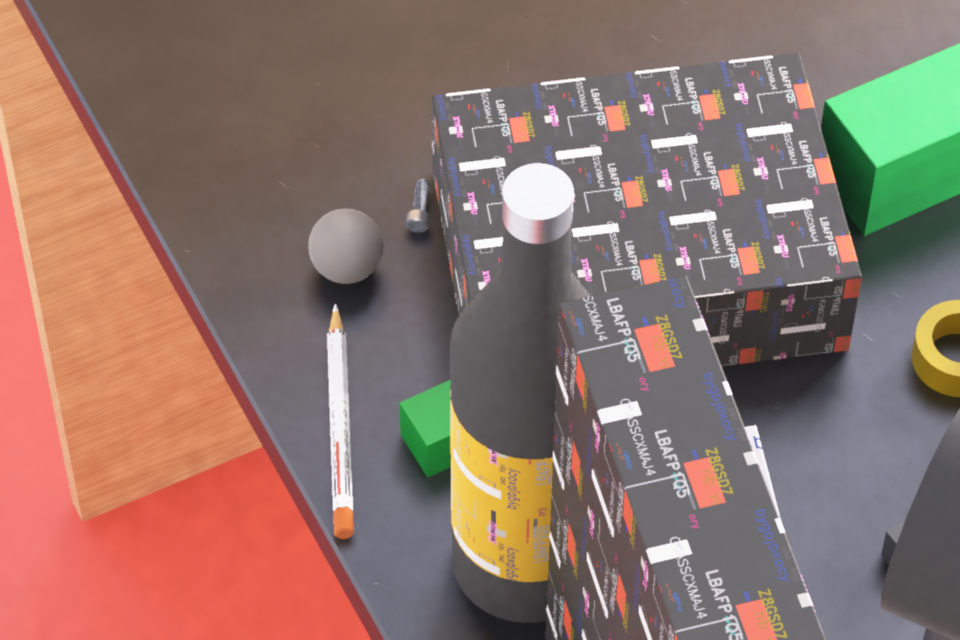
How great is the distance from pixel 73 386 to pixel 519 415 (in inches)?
34.18

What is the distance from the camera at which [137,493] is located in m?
2.335

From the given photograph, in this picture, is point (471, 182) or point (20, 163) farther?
point (20, 163)

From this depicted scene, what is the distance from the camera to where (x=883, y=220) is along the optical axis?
166.4 centimetres

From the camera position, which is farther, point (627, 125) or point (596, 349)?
point (627, 125)

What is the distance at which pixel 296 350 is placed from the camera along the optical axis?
1622 millimetres

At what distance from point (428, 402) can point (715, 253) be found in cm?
16.6

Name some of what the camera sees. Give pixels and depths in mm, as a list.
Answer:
- bottle [511,402]: 1374 mm
- ball [345,246]: 1617 mm

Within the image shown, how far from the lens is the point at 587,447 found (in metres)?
1.298

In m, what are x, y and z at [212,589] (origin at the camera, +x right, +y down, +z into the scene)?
(-0.199, 0.201, 2.295)

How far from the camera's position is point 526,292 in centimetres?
133.8

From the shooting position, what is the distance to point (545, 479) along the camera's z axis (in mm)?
1420

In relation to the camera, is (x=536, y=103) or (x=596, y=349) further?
(x=536, y=103)

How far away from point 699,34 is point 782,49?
0.048m

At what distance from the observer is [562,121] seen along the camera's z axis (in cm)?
162.6

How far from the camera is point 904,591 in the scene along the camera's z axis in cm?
103.1

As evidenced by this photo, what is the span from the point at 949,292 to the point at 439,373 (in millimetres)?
277

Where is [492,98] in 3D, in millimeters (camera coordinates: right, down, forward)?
(7, -118, 1635)
